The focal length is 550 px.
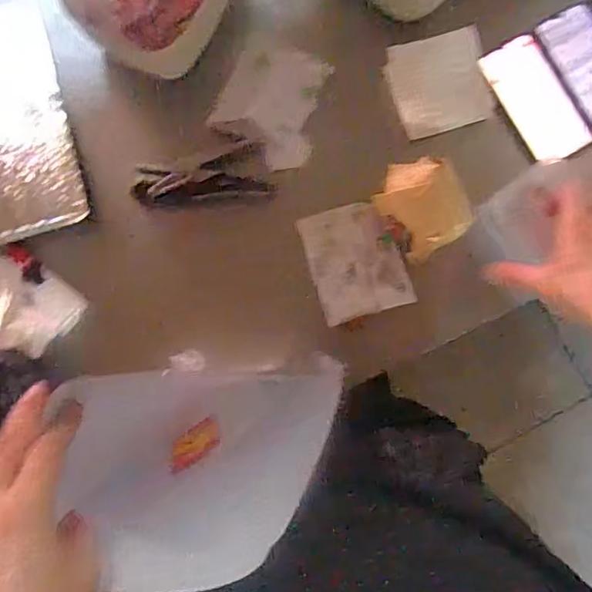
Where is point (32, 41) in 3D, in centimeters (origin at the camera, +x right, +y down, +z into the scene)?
(-36.2, -35.0, 75.3)

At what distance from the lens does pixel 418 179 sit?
0.625 meters

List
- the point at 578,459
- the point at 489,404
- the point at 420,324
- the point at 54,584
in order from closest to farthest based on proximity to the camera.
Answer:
the point at 54,584
the point at 578,459
the point at 489,404
the point at 420,324

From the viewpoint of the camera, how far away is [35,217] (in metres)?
0.648

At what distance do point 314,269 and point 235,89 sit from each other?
0.790 ft

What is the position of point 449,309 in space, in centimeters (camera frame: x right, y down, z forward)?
(17.6, 1.5, 62.7)

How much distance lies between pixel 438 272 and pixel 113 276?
15.30 inches

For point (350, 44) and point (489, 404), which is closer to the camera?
point (489, 404)

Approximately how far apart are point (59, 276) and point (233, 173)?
242 millimetres

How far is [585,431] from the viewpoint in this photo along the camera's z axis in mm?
475

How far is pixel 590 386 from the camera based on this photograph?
1.555 ft

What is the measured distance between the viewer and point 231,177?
0.670 metres

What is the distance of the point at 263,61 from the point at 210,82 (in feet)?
0.234

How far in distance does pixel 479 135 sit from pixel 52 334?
570 millimetres

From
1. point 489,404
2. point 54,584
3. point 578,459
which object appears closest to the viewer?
point 54,584

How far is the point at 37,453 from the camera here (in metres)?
0.341

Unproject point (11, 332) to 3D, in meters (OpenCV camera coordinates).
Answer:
(-0.326, 0.042, 0.629)

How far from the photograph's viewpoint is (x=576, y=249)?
19.93 inches

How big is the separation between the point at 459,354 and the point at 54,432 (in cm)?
38.1

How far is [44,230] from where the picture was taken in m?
0.651

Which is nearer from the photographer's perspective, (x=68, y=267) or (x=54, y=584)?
(x=54, y=584)

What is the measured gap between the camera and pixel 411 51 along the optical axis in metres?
0.658
